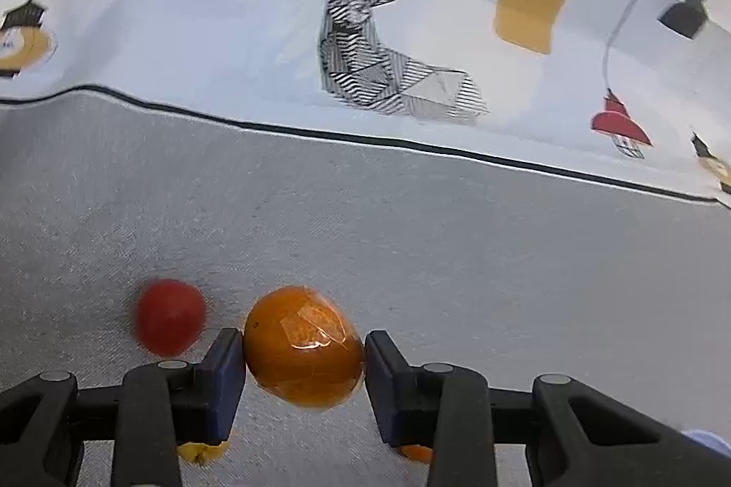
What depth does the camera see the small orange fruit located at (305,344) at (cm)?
14.1cm

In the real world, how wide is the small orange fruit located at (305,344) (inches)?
1.5in

